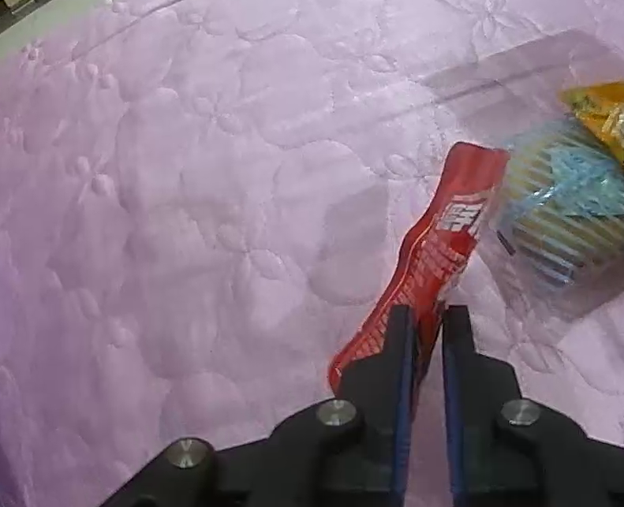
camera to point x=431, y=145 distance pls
Point x=431, y=145 sits about 185 mm away.

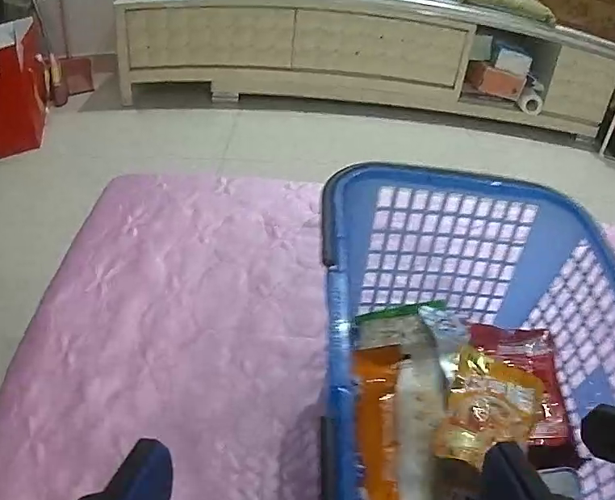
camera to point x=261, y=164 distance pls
Point x=261, y=164 sits about 1314 mm away.

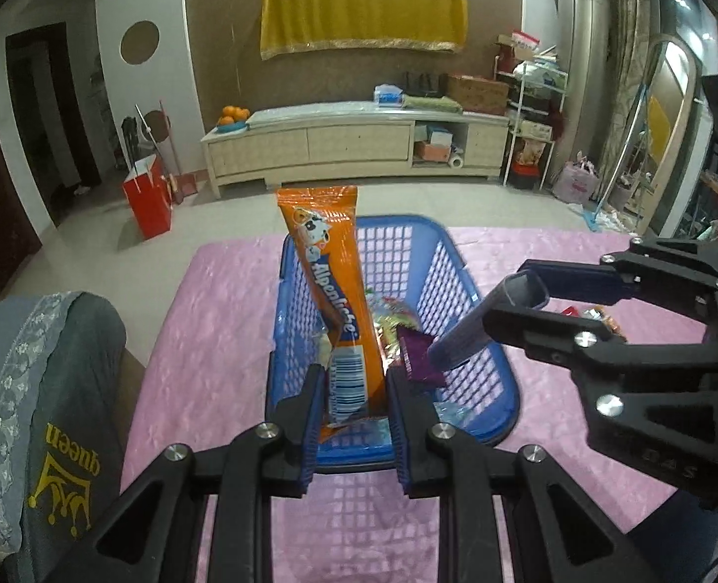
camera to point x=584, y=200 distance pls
Point x=584, y=200 sits about 1483 mm away.

